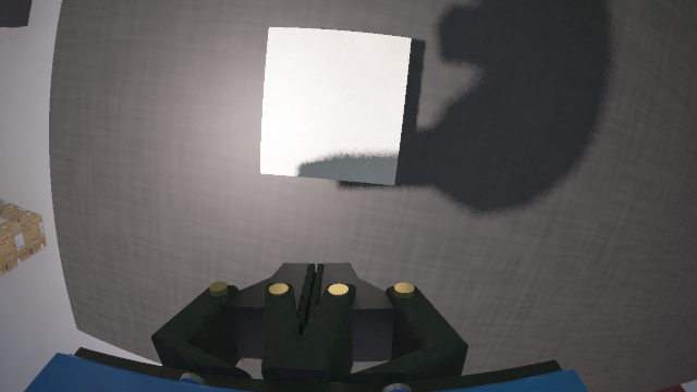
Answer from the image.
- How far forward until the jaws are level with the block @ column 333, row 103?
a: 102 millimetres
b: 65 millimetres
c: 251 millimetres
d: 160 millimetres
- b
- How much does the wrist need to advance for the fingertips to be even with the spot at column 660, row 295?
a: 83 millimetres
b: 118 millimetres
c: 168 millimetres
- b
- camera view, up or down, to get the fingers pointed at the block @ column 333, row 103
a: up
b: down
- a
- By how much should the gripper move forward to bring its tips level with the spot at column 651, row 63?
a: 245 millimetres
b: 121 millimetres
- b
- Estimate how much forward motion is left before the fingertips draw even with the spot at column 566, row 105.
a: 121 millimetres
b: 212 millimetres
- a
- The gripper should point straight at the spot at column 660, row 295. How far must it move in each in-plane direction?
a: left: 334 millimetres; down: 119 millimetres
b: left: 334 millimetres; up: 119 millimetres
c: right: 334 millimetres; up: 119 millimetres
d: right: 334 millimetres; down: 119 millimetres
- d
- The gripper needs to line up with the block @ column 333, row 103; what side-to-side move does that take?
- right: 2 millimetres
